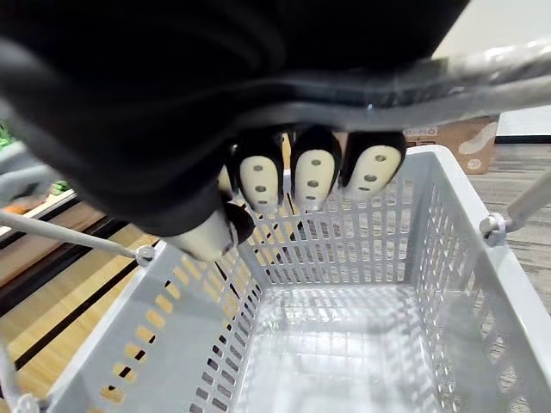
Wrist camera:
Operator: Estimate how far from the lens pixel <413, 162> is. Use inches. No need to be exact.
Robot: Pixel <413, 162> sits about 10 inches away.
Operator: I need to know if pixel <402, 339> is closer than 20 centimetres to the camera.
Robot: no
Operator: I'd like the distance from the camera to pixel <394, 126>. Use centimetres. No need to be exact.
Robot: Somewhere near 6 centimetres.
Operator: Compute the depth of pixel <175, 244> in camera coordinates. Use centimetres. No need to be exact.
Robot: Looks like 9 centimetres.
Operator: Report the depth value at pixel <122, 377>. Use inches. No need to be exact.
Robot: 7 inches from the camera.
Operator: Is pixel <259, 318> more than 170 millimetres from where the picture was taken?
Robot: yes
